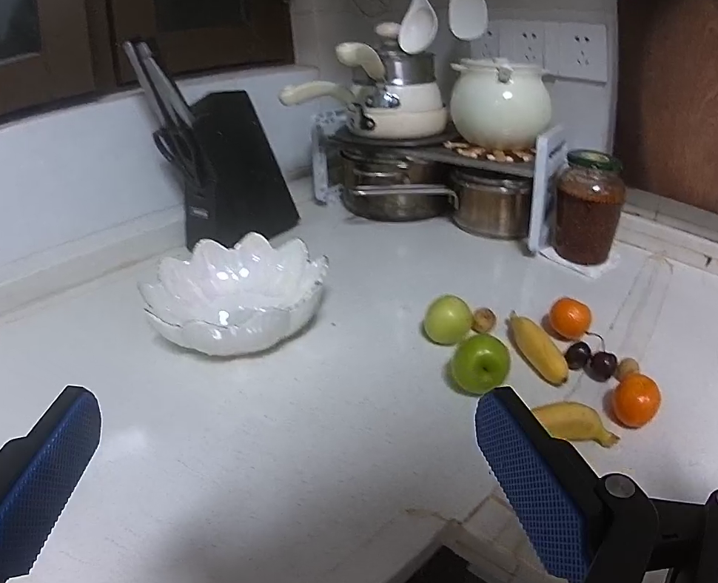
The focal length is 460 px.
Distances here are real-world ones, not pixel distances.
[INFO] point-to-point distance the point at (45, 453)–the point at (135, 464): 28.1 cm
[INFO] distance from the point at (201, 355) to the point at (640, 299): 52.8 cm
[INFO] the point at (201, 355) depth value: 43.5 cm
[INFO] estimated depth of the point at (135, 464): 30.7 cm
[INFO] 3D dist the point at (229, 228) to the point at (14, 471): 57.8 cm
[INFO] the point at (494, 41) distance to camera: 66.8 cm
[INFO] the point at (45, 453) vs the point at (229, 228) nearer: the point at (45, 453)
